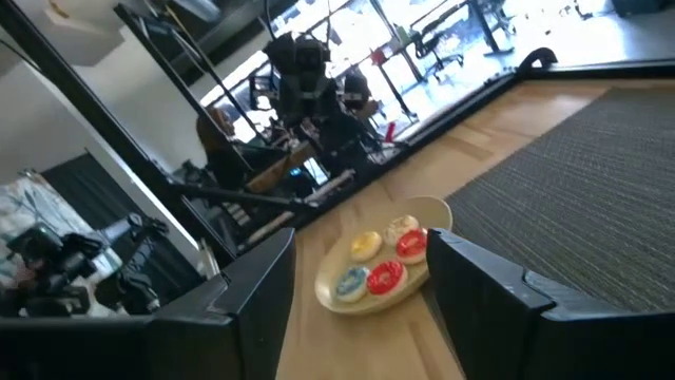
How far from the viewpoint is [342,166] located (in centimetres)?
73.2

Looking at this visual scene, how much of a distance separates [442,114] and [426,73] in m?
3.519

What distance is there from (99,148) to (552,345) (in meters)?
3.700

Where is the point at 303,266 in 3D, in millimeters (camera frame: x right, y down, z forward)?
(-55, 132, 586)

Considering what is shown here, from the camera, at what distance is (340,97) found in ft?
1.809

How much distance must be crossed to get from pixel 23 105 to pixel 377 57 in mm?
3363

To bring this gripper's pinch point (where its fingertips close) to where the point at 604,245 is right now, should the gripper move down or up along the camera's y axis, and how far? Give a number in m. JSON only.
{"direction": "down", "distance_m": 0.027}

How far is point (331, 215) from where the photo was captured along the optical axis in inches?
27.59

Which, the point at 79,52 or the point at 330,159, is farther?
the point at 79,52

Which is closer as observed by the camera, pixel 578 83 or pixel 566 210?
pixel 566 210

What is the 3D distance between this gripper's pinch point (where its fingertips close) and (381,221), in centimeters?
40.8

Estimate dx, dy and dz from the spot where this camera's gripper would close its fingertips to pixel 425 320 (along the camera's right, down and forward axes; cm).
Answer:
(7.4, 10.5, 21.4)

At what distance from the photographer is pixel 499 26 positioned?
146.01 inches

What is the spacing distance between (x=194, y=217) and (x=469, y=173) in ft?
1.795

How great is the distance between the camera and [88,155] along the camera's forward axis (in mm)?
3030

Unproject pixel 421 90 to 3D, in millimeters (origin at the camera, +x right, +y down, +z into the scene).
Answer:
(972, -1117, 3908)

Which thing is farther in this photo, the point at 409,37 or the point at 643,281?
the point at 409,37

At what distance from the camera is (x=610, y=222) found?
289mm

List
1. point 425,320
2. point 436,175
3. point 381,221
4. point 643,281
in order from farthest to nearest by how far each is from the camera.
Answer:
point 436,175 > point 381,221 > point 425,320 > point 643,281

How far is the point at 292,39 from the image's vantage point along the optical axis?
21.60 inches

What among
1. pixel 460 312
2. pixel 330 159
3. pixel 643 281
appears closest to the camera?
pixel 460 312

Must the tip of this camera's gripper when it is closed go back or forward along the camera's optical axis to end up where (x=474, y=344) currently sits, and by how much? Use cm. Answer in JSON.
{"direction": "back", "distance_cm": 2.5}

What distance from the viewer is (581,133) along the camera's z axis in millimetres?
417

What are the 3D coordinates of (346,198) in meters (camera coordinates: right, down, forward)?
(0.022, 0.022, 0.729)

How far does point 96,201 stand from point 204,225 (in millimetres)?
2689

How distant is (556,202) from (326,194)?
48.6 cm

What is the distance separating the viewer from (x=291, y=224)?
2.495ft
